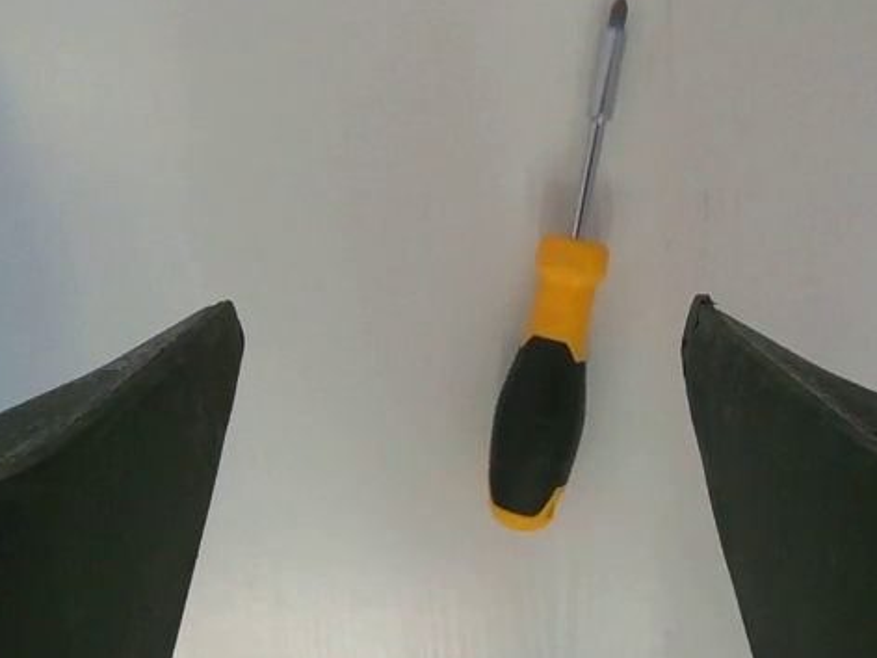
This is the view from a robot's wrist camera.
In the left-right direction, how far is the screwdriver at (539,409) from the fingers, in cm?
2.7 centimetres to the right

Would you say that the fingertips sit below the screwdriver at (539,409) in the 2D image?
no

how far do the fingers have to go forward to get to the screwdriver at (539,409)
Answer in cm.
4.7 centimetres

